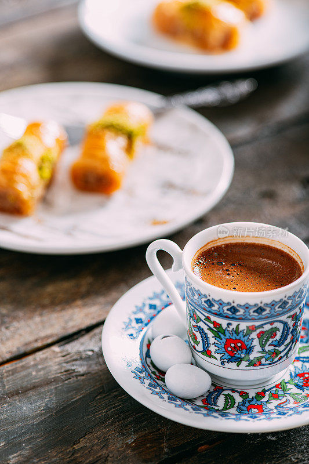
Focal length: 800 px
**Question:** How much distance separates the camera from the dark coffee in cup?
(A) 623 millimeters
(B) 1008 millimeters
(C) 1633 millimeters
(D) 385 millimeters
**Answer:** D

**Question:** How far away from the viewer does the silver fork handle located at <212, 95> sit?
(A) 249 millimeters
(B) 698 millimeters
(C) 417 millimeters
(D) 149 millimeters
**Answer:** B

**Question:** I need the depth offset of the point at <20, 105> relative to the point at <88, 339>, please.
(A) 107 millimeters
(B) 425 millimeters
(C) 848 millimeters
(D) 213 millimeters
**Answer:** D

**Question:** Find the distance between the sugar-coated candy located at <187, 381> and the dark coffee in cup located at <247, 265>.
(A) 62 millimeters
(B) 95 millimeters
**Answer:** A

